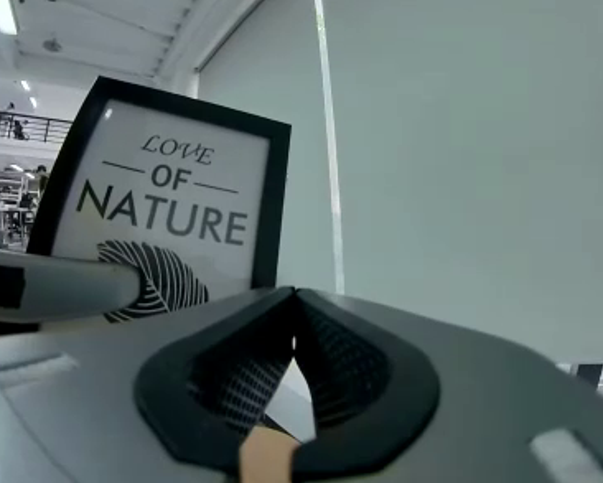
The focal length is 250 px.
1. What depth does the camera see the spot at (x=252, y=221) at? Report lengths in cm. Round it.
16
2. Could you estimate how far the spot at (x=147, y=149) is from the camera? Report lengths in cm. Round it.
13
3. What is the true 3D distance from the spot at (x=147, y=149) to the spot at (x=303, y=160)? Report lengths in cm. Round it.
99
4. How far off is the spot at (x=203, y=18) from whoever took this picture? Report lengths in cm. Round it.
147
